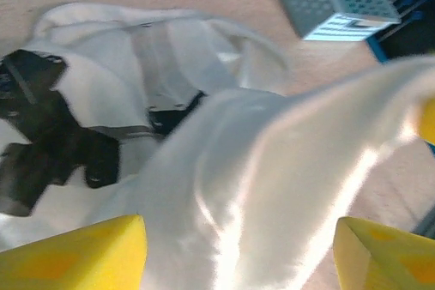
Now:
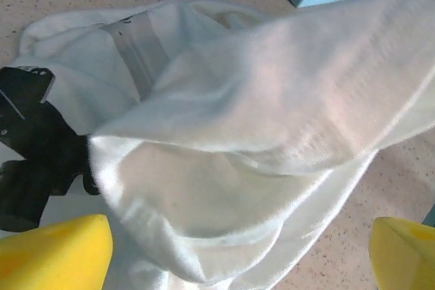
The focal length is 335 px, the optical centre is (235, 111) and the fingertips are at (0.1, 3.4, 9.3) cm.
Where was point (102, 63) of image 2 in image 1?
[117, 60]
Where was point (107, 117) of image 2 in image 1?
[113, 113]
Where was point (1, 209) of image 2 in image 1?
out of view
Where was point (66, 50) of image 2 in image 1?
[84, 42]
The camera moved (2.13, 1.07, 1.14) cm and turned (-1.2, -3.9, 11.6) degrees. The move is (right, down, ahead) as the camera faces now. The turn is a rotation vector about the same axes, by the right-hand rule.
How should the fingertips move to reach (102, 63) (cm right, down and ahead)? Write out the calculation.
Same point in image 1: (117, 60)
Lens distortion: small
With the camera's turn undone = (117, 60) rotated by (1.2, 3.9, -11.6) degrees = (133, 76)
Shift in x = 133 - 102 = 31 px
Pixels from centre = 133 - 235 = -102 px
Depth = (focal length * move right - pixels from centre * move ahead) / shift = (335 * 2.13 - (-102) * 1.14) / 31 = (713.55 - (-116.28)) / 31 = 829.83 / 31 = 26.8 cm
Right of the camera = (x - centre x) * depth / focal length = (102 - 235) * 26.8 / 335 = -10.6 cm
Down from the camera = (y - centre y) * depth / focal length = (63 - 111) * 26.8 / 335 = -3.8 cm
From the fingertips = (right, down, depth) - fingertips = (-10.6, -3.8, 26.8) - (0.1, 3.4, 9.3) = (-10.7, -7.2, 17.5) cm
Would closing now pinch that exact spot? no
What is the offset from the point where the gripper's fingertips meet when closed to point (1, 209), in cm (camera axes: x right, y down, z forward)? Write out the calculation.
Same point in image 1: out of view, so can't triangulate
Depth by eye ≈ 19.3 cm
Right of the camera ≈ -13.7 cm
Down from the camera ≈ 5.8 cm
From the fingertips = (right, down, depth) - fingertips = (-13.7, 5.8, 19.3) - (0.1, 3.4, 9.3) = (-13.8, 2.4, 10.0) cm
Would closing now pinch that exact spot? no
